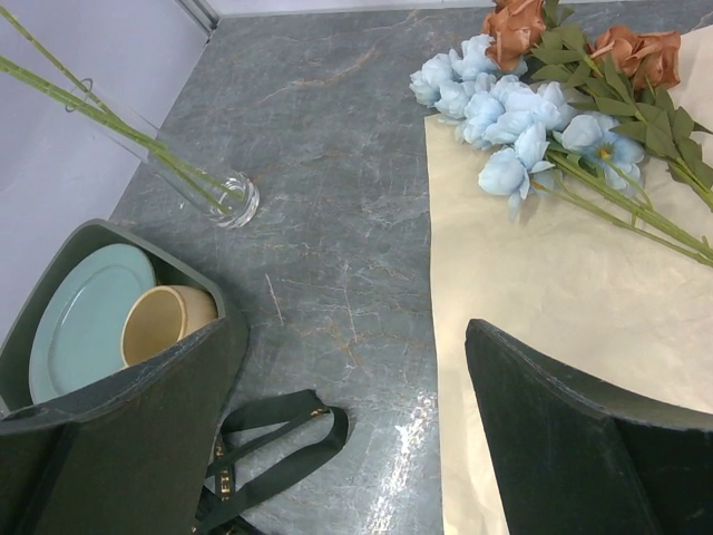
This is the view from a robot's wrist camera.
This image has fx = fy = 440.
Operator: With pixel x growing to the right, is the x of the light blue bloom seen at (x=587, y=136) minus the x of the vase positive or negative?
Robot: Positive.
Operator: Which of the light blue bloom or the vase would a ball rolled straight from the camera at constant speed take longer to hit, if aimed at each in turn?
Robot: The vase.
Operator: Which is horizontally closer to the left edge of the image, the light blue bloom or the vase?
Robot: The vase.
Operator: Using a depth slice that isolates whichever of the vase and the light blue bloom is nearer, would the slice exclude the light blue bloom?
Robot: No.
